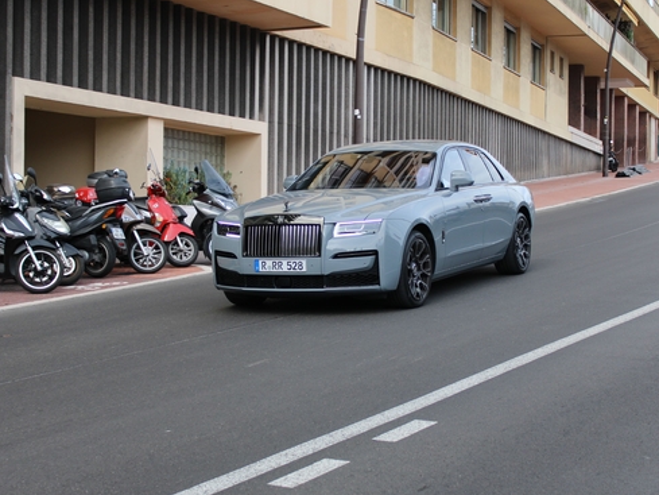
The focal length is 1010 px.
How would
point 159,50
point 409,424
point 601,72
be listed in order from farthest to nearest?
point 601,72, point 159,50, point 409,424

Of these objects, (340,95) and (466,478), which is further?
(340,95)

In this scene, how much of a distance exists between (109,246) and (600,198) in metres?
19.8

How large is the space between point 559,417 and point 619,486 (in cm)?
117

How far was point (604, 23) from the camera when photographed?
4466 cm

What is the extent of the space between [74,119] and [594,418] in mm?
15402

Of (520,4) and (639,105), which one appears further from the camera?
(639,105)

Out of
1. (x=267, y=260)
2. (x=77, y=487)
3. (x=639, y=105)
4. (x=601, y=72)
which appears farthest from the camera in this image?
(x=639, y=105)

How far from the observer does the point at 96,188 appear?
43.4ft

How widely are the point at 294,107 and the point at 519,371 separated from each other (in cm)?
1648

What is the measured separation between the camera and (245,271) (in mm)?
9362

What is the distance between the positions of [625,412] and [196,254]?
30.2 feet

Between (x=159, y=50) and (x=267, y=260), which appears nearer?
(x=267, y=260)

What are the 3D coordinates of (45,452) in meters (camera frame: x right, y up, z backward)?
(-1.45, -1.04, -5.17)

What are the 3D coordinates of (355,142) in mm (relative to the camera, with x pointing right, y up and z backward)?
(473, 1942, -18739)

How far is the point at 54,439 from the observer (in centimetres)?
541

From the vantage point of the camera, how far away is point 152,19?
59.8ft

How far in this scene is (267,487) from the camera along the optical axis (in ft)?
14.9

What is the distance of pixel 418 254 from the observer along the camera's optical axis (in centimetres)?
972

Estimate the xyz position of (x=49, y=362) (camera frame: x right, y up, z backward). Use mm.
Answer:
(-2073, -847, -7507)

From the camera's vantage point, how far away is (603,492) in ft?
14.5

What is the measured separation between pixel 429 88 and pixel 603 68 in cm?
2388

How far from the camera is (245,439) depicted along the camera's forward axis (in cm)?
532
